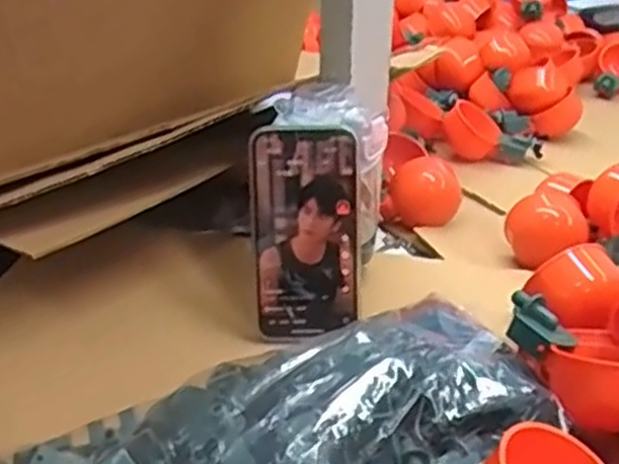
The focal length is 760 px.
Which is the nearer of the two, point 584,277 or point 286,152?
point 584,277

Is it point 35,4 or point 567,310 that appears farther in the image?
point 35,4

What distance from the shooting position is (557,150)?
2.670ft

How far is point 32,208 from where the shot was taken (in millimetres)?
531

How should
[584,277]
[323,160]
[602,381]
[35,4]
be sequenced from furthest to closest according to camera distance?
[35,4] > [323,160] > [584,277] > [602,381]

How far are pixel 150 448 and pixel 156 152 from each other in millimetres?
235

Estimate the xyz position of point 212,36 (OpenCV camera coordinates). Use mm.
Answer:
(-103, -206, 807)

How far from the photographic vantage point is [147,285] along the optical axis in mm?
605

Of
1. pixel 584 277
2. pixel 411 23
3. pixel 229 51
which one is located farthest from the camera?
pixel 411 23

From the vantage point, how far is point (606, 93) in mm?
1019

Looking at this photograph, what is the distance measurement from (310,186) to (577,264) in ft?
0.584

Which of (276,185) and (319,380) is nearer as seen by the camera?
(319,380)

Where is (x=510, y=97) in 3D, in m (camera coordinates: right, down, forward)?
(0.231, -0.154, 0.880)

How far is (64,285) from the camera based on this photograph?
0.589 metres

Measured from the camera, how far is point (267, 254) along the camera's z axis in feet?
1.712

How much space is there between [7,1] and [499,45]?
23.66 inches

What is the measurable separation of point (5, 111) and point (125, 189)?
0.756 feet

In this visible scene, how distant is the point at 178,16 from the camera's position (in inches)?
29.20

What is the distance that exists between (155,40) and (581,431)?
0.540 metres

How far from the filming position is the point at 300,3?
2.820ft

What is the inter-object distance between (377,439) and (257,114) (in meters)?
0.276

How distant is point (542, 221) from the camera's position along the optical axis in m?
0.615

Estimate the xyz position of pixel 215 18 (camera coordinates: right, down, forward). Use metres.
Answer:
(-0.098, -0.221, 0.789)
